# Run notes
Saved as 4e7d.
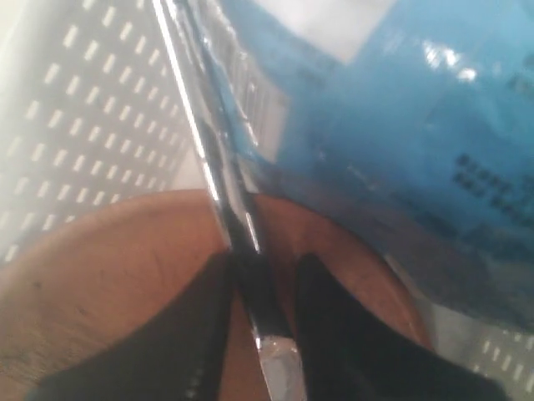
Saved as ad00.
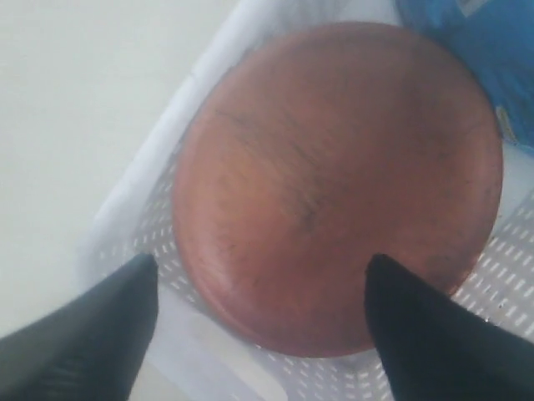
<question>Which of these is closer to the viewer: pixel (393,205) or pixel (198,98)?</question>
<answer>Pixel (393,205).</answer>
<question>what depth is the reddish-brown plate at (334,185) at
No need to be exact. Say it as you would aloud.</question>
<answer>Eighteen centimetres.</answer>
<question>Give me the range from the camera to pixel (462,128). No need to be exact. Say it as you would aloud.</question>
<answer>Eighteen centimetres.</answer>
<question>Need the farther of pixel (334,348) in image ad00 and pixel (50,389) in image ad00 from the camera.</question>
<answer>Pixel (334,348) in image ad00.</answer>
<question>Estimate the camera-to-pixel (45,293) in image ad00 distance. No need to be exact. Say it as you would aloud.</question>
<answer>Twenty-six centimetres.</answer>
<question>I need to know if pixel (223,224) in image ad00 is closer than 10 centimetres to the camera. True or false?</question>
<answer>False.</answer>
